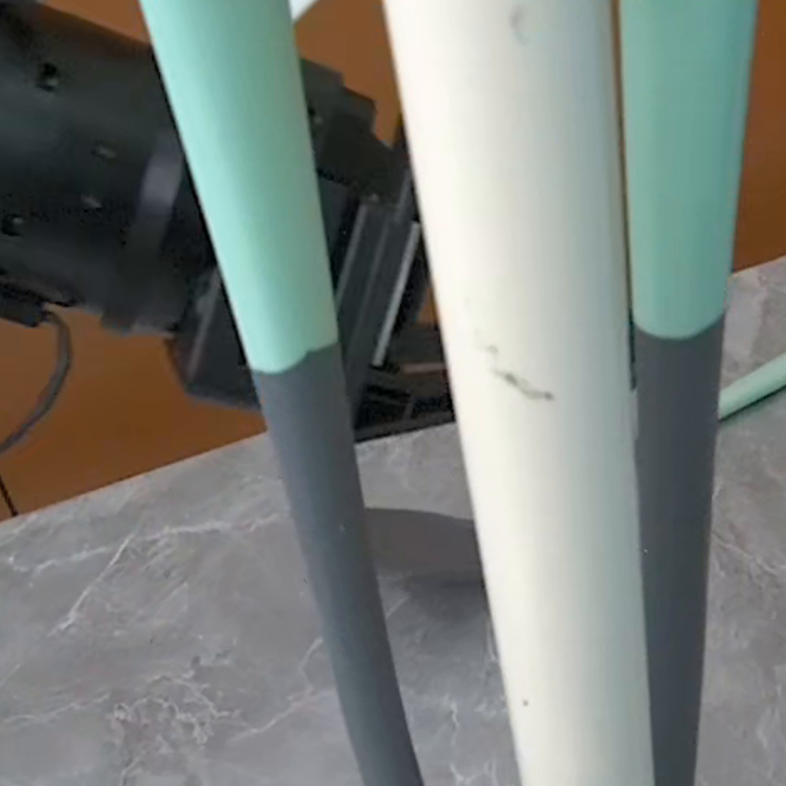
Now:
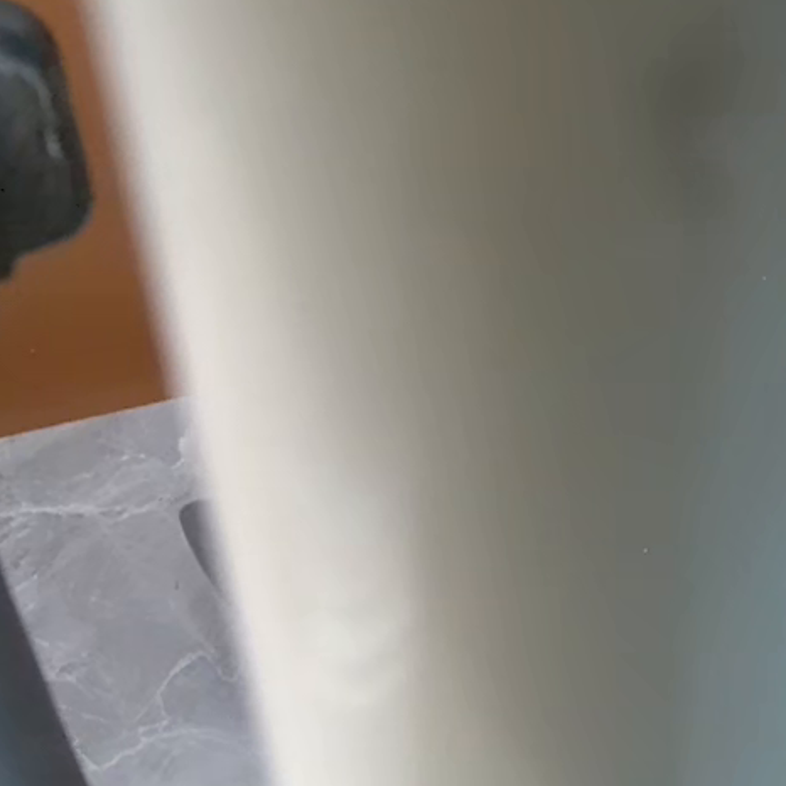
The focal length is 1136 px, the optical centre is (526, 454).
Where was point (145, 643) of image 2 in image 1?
[284, 628]
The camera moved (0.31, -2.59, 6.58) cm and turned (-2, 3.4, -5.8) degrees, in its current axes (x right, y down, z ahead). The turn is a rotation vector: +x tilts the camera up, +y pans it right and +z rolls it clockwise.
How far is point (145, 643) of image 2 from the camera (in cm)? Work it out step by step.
In image 1: (284, 628)
Lens distortion: small, but non-square pixels can throw off triangulation
Depth ≈ 44.6 cm
